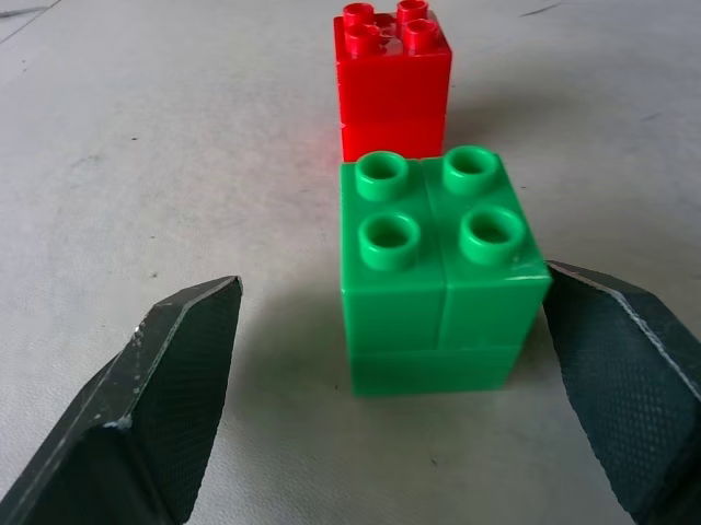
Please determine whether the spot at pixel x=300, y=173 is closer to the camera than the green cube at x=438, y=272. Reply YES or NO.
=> NO
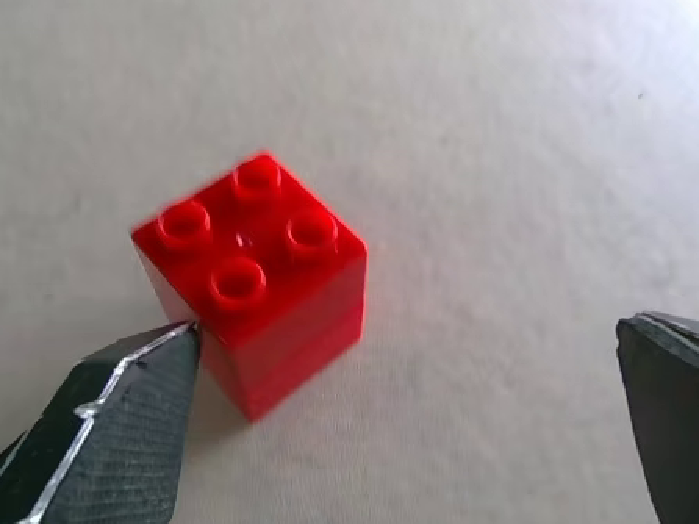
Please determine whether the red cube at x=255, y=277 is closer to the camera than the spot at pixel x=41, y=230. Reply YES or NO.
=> YES
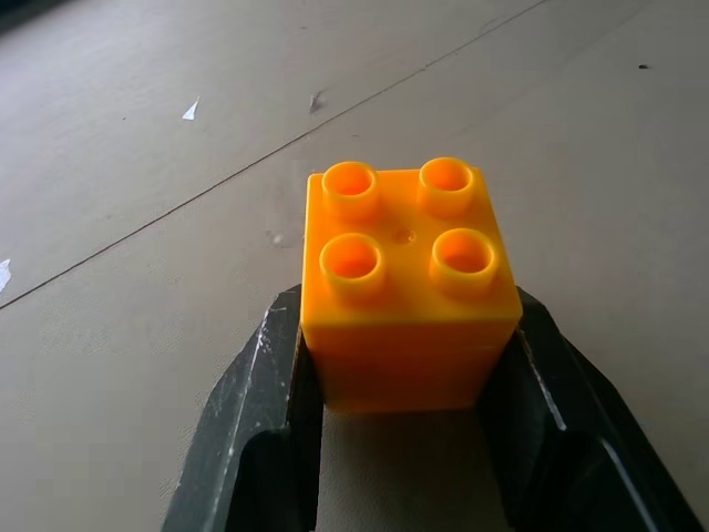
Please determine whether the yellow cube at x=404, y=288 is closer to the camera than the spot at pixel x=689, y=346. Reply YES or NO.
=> YES
